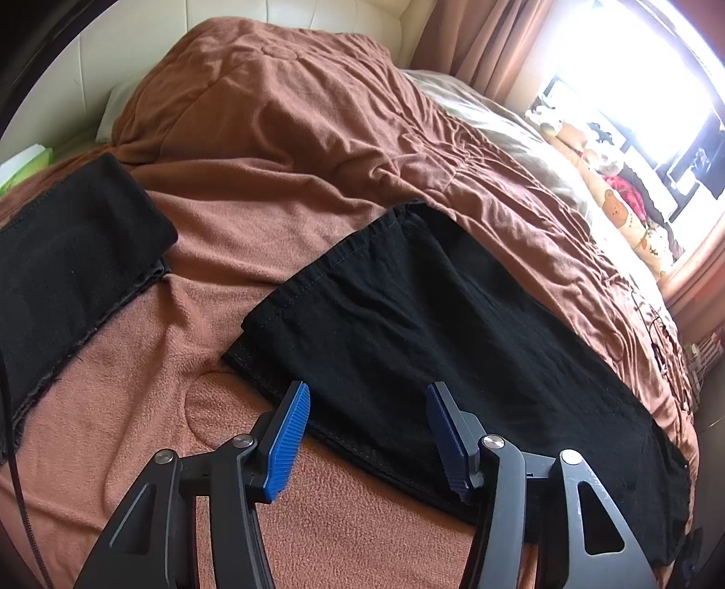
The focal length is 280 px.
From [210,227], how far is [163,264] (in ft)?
0.19

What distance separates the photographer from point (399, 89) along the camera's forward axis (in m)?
0.45

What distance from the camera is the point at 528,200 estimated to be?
0.51 metres

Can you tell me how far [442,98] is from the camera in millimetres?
593

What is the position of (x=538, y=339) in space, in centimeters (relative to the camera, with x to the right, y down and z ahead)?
(18.4, 2.7, 25.5)

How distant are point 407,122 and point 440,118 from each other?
0.16m

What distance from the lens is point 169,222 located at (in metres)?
0.15

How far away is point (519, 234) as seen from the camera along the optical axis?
1.165 ft

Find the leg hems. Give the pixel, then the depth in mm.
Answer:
[289,290], 189 mm

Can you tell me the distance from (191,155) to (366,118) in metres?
0.22

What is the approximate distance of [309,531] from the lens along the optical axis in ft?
0.38

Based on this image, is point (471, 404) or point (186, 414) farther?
point (471, 404)

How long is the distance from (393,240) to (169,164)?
9.93 inches

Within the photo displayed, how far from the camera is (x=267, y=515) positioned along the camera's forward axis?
112 mm

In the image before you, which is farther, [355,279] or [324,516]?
[355,279]

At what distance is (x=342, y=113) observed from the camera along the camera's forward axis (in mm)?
283

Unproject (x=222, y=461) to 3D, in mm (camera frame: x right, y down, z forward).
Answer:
(-40, 42, 64)

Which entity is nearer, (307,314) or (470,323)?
(307,314)
